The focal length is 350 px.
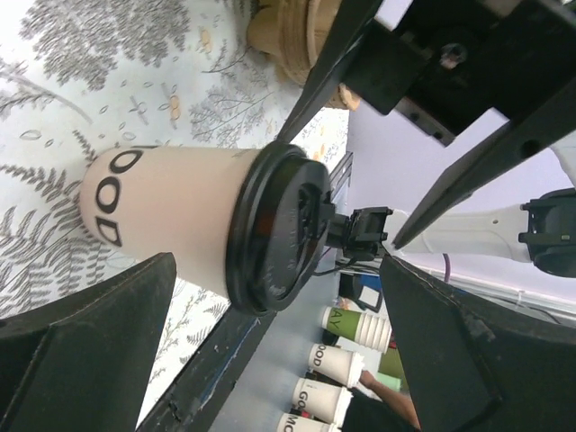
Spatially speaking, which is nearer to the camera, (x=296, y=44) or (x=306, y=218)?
(x=306, y=218)

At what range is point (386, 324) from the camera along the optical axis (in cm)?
92.9

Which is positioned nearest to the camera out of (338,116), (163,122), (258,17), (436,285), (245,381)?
(436,285)

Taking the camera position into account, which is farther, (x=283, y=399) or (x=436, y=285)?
(x=283, y=399)

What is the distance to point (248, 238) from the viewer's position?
142 mm

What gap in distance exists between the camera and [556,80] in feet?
0.55

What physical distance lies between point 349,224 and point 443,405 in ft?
1.74

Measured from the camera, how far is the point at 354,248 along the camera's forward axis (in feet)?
1.94

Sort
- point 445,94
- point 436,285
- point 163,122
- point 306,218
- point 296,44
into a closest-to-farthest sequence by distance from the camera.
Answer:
point 436,285
point 306,218
point 445,94
point 163,122
point 296,44

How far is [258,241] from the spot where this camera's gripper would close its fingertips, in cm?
1.3

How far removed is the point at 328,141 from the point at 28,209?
0.55 metres

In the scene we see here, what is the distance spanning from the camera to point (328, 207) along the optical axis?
193 millimetres

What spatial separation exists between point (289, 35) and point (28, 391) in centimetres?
28.9

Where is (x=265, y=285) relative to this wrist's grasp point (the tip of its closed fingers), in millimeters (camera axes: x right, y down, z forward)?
(-5, 11, 3)

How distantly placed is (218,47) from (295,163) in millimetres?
176

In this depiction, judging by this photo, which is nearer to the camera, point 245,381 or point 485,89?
point 485,89

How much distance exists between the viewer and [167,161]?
17.6cm

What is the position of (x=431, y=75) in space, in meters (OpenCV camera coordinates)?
(0.092, -0.088, 0.214)

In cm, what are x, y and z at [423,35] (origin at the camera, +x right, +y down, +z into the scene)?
(8.1, -10.4, 19.8)

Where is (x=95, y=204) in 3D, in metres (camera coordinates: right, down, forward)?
(-0.098, -0.008, 0.185)

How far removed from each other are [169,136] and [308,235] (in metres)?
0.13

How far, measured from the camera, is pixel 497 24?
0.17 m

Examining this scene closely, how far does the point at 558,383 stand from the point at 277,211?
10.5 cm

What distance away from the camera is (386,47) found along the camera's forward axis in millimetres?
206

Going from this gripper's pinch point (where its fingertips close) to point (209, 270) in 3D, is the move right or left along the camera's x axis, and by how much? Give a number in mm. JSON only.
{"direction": "left", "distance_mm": 29}

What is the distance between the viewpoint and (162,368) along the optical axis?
29.8 cm

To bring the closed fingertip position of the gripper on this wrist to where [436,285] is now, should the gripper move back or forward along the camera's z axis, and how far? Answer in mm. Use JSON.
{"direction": "back", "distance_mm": 44}
